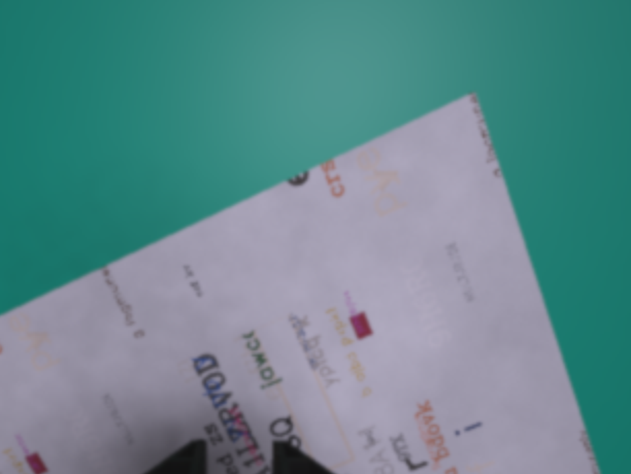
- The surface at [545, 382] is it farther from camera than the surface at [52, 355]? Return a boolean.
- true
- Let me know whether the surface at [267, 192] is farther from the camera than 500 millimeters. Return a boolean.
- false
- Need depth of the surface at [553, 413] from the camera.
- 238 millimeters
- How distant is the surface at [553, 413] from the surface at [533, 275]?
- 67 millimeters
- Say how far the surface at [267, 192] is from the surface at [52, 355].
- 123 millimeters
- The surface at [576, 213] is how far from the camera?
- 233 millimeters
- Any idea how far the surface at [545, 382] is from the surface at [450, 102]?
- 132 millimeters
